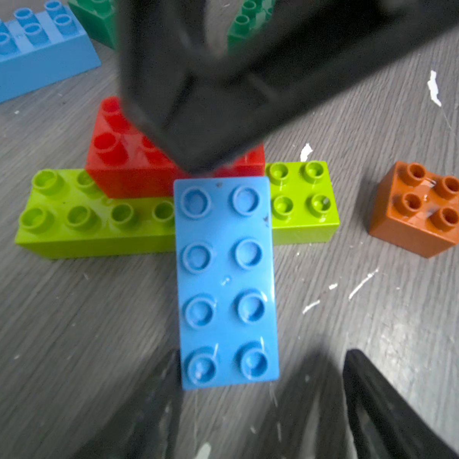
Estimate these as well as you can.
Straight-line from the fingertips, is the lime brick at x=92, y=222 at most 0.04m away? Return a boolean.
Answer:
False
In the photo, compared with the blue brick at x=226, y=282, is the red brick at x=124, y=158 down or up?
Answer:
Up.
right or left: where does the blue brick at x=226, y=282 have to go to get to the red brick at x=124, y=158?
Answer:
Left.
